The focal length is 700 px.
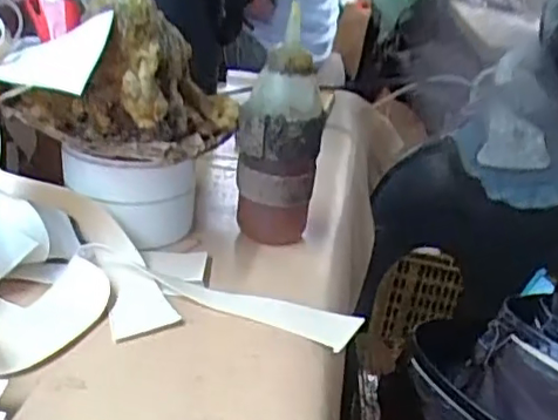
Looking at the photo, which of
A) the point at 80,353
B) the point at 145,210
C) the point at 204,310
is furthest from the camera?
the point at 145,210

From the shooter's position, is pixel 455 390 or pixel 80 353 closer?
pixel 80 353

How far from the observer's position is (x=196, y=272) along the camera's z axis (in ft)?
1.379

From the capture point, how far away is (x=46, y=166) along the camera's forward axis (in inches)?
18.65

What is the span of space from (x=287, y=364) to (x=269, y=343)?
0.74 inches

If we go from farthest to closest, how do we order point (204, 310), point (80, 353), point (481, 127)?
point (481, 127)
point (204, 310)
point (80, 353)

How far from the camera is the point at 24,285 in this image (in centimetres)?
39.6

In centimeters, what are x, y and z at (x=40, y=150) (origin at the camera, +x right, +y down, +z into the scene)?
(-15.7, -3.9, 46.7)

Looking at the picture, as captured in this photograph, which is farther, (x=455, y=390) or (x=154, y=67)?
(x=455, y=390)

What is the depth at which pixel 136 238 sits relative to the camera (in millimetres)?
436

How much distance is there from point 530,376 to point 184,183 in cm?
25.8

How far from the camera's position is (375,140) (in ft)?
2.876

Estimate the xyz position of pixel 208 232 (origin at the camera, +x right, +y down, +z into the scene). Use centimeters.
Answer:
(-4.9, 1.6, 48.0)

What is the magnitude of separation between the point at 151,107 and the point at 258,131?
0.068m

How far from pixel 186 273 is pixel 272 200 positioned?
2.94 inches

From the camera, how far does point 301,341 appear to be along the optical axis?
0.370 metres

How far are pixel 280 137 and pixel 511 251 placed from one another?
1.707ft

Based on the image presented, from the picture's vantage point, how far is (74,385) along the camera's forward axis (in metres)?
0.328

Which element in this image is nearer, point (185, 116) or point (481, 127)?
point (185, 116)

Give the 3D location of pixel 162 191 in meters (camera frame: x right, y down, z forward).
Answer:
(-0.072, -0.011, 0.435)

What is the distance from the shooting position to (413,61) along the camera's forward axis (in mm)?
1853

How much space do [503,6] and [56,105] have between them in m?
1.978

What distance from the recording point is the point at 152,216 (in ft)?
1.430
